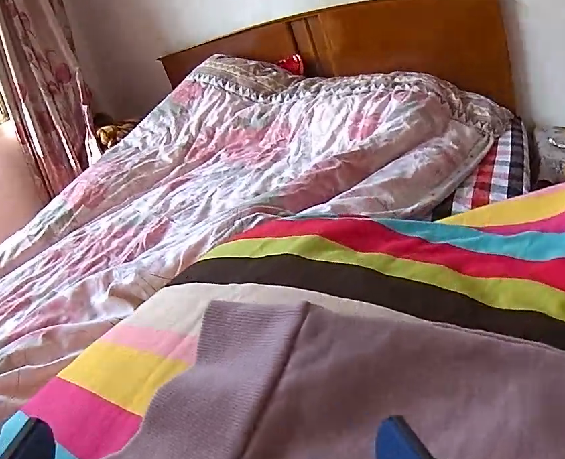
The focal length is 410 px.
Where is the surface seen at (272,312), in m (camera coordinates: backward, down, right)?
(-0.216, 0.044, -0.005)

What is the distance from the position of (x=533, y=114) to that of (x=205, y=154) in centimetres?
120.4

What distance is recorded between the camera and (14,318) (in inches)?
26.40

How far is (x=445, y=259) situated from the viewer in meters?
0.33

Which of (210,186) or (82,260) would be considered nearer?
(82,260)

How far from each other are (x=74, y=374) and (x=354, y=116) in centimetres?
109.1

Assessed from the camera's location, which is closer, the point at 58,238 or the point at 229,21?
the point at 58,238

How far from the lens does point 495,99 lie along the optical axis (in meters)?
1.30

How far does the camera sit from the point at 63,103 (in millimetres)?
1686

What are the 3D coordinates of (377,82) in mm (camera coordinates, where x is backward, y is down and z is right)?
(-1301, -498, 323)

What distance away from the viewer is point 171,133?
4.687 feet

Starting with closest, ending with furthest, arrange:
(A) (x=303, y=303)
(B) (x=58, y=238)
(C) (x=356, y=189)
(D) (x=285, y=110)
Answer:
1. (A) (x=303, y=303)
2. (C) (x=356, y=189)
3. (B) (x=58, y=238)
4. (D) (x=285, y=110)

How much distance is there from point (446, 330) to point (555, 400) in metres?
0.07

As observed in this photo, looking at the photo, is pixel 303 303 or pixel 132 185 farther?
pixel 132 185

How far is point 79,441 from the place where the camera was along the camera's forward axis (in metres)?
0.21

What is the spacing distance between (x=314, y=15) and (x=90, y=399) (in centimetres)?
157.2

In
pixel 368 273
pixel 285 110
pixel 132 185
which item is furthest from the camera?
pixel 285 110

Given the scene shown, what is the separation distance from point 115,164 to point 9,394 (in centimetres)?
102.8

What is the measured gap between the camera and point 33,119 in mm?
1617

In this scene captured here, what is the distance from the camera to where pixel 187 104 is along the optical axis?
4.874ft

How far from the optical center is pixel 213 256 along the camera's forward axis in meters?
0.40

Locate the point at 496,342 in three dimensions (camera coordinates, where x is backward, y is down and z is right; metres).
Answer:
(-0.190, 0.053, 0.114)

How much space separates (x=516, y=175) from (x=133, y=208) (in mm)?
1003
